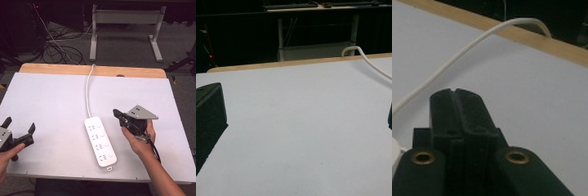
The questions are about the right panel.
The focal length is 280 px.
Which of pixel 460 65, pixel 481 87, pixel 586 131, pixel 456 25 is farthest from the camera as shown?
pixel 456 25

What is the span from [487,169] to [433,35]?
1.181 feet

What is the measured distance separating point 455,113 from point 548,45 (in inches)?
15.63

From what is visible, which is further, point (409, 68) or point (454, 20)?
point (454, 20)

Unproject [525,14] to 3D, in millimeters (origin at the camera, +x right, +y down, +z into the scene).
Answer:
(241, -593, 2082)

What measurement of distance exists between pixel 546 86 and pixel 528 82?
0.066ft

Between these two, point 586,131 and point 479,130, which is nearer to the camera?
point 479,130

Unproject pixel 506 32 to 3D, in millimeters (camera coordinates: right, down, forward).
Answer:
(25, -107, 474)

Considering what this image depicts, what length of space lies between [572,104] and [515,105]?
6.2cm

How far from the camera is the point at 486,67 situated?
35.8 centimetres

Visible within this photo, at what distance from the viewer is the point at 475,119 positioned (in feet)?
0.275

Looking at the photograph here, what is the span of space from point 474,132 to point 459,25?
0.402 m

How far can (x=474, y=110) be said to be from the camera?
8.9cm

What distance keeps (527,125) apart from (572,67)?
0.144 meters

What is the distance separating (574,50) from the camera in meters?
0.460

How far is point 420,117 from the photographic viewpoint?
262mm

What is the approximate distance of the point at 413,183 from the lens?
0.060 m

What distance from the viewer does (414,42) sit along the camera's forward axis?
15.01 inches

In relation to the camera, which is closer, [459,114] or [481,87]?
[459,114]

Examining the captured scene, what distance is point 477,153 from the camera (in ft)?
0.253

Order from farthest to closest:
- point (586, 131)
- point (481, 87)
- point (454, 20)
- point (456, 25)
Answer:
point (454, 20)
point (456, 25)
point (481, 87)
point (586, 131)

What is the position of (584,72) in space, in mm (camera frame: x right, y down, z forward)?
(114, -32, 383)

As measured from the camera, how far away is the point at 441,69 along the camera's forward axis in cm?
30.4
